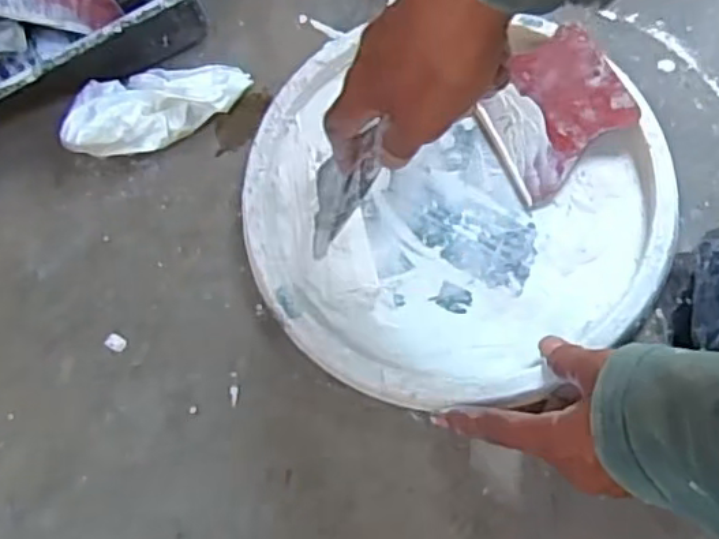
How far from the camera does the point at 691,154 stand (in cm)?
55.3

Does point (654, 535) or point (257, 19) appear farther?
point (257, 19)

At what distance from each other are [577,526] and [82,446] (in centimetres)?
32.1

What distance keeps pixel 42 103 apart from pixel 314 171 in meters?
0.225

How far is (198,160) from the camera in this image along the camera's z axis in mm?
590

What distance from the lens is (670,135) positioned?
562 mm

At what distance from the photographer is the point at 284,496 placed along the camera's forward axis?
1.685 ft

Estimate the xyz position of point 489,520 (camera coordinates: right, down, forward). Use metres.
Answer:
(0.081, 0.154, 0.493)

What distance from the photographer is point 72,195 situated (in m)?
0.589

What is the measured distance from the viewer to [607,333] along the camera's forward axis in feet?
1.640

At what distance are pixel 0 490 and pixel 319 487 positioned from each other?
20.5 centimetres

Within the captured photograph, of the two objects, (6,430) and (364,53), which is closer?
(364,53)

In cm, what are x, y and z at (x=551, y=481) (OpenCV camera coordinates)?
(12.0, 13.1, 49.3)

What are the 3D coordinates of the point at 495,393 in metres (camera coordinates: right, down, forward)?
(0.086, 0.078, 0.497)

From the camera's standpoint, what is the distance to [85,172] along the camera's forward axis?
1.949ft

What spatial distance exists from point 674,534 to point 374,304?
0.766 ft

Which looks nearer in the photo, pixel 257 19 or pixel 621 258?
pixel 621 258

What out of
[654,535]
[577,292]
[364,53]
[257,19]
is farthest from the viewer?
[257,19]

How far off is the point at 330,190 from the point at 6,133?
272 millimetres

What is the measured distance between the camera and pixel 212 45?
61.3 centimetres

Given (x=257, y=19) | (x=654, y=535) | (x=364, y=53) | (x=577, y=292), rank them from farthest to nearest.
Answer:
1. (x=257, y=19)
2. (x=577, y=292)
3. (x=654, y=535)
4. (x=364, y=53)

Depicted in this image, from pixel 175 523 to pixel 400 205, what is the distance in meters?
0.254

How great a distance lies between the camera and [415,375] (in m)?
0.509
